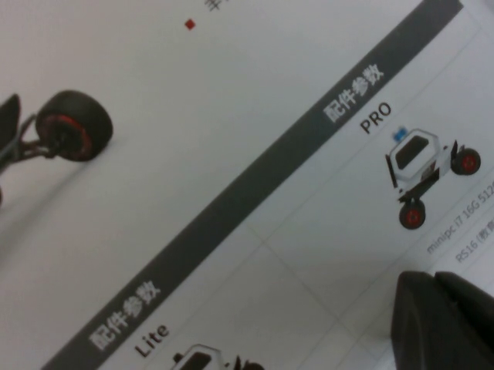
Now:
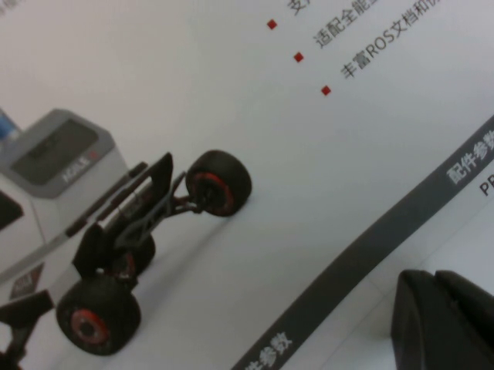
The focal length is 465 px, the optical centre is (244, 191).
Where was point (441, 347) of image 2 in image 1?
on the gripper
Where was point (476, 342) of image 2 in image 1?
on the gripper
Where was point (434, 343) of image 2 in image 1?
on the gripper
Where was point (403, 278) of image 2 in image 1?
on the gripper
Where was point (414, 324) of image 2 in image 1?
on the gripper
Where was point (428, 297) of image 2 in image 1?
on the gripper
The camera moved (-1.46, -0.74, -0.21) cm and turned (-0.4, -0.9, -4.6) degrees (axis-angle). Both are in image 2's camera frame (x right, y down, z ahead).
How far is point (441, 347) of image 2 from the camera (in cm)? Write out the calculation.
Same point in image 1: it moves with the camera, so can't triangulate
Depth ≈ 7.6 cm
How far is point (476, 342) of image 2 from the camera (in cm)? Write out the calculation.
Same point in image 1: it moves with the camera, so can't triangulate
Depth ≈ 7.7 cm
